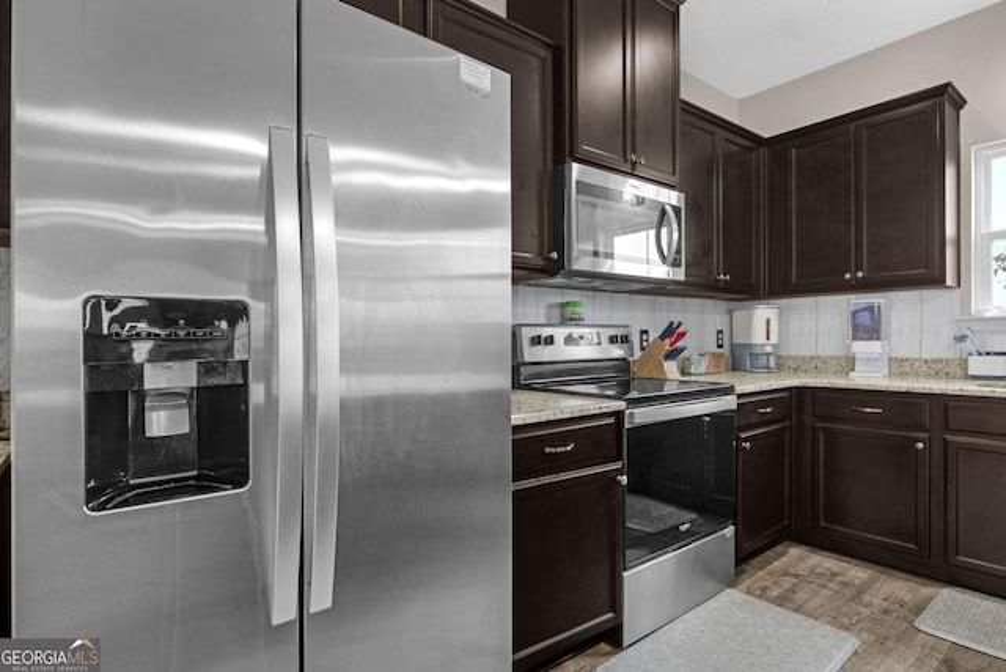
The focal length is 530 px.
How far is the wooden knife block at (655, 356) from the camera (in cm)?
271.7
